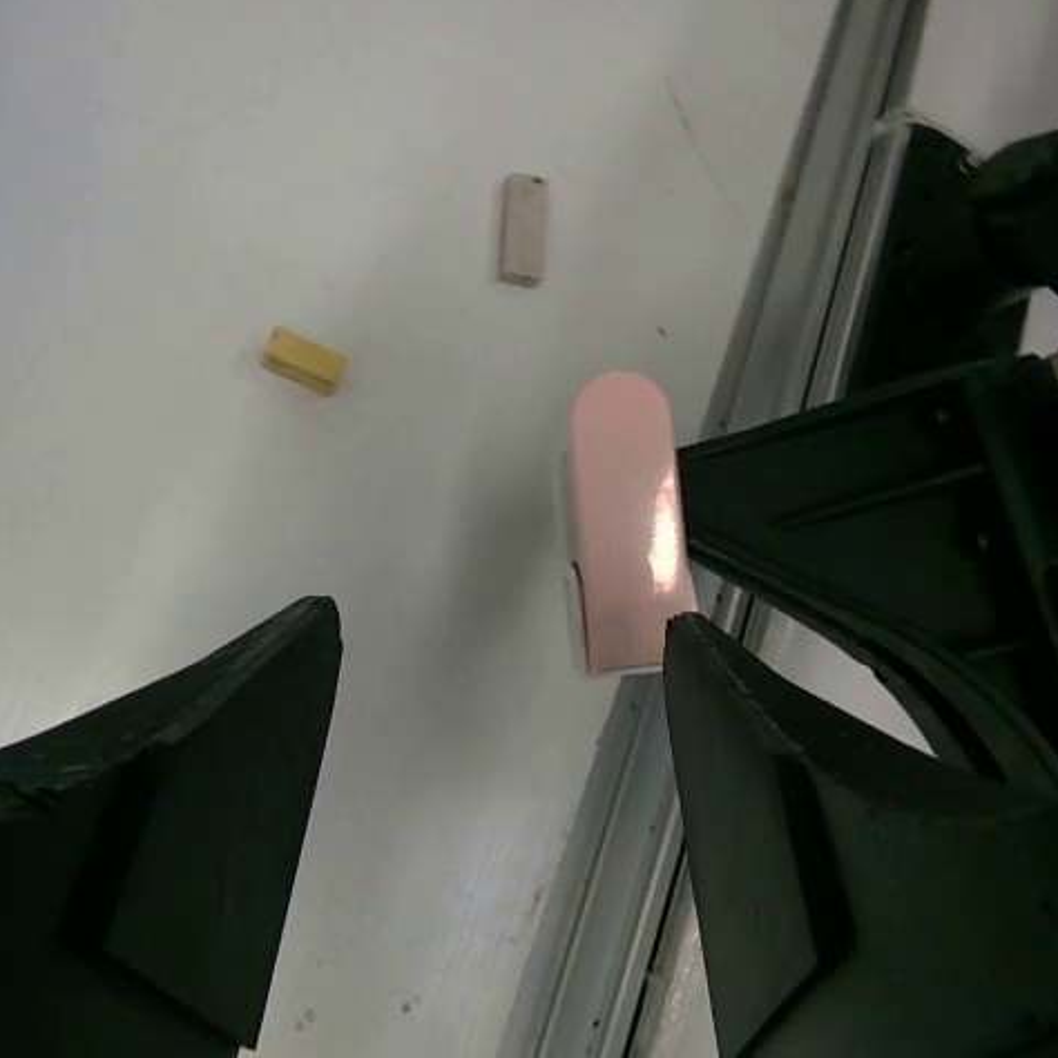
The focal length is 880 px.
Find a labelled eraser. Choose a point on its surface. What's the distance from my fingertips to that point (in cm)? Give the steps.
Where the fingertips would meet: pixel (495, 628), depth ≈ 14.9 cm
Labelled eraser: pixel (300, 360), depth ≈ 36.5 cm
Ahead = object depth − fingertip depth = 36.5 − 14.9 = 21.6 cm
Right of the fingertips ≈ -9.0 cm
Down from the fingertips ≈ -8.7 cm
Total distance = √(ahead² + right² + down²) = √(21.6² + (-9.0)² + (-8.7)²) = 25.0 cm
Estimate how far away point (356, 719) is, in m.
0.368
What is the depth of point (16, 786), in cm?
7.1
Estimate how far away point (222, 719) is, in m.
0.096
